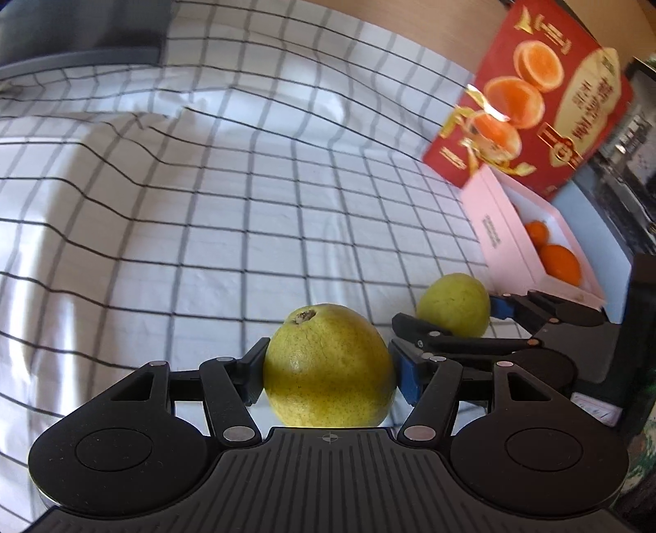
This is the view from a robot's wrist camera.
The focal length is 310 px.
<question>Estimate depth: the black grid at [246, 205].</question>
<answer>About 25 cm.</answer>
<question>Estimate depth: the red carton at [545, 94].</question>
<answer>About 28 cm.</answer>
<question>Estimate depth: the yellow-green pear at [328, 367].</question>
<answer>About 10 cm.</answer>
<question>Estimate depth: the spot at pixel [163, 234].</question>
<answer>About 21 cm.</answer>
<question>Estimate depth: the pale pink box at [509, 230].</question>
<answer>About 31 cm.</answer>
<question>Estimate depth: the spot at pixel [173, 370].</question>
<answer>About 16 cm.</answer>
